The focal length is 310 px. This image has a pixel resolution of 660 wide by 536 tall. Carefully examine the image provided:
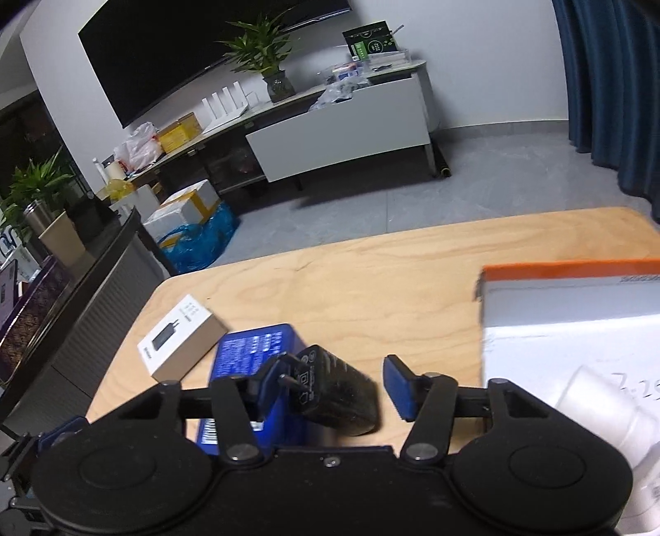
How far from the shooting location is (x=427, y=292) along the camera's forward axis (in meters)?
0.195

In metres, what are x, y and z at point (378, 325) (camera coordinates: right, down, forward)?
(0.029, 0.020, 0.192)

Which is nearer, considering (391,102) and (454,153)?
(391,102)

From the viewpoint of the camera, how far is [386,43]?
0.851 m

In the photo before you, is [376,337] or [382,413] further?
[376,337]

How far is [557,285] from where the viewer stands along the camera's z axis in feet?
0.407

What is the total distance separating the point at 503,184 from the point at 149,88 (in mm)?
1597

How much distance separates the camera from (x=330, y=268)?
247 millimetres

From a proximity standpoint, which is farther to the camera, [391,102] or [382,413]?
[391,102]

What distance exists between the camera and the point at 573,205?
68.3 centimetres

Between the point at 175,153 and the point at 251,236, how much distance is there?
498mm

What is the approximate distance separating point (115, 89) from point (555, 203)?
198.0 cm

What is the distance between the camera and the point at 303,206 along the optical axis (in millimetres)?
1159

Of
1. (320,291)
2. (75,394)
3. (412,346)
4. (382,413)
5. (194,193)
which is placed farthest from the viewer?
(194,193)

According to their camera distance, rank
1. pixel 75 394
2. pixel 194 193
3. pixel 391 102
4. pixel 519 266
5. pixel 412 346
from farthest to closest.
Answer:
pixel 194 193 → pixel 391 102 → pixel 75 394 → pixel 412 346 → pixel 519 266

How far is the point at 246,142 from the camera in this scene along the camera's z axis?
105.5cm

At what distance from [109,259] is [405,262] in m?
0.463

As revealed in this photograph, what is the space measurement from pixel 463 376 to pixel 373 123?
0.852m

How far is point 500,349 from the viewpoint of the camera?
146 mm

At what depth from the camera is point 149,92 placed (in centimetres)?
107.8

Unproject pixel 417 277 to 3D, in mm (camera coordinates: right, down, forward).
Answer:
(59, -11, 208)

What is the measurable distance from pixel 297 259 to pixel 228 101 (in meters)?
1.248

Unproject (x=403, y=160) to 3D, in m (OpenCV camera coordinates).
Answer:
(0.294, -0.548, 1.173)
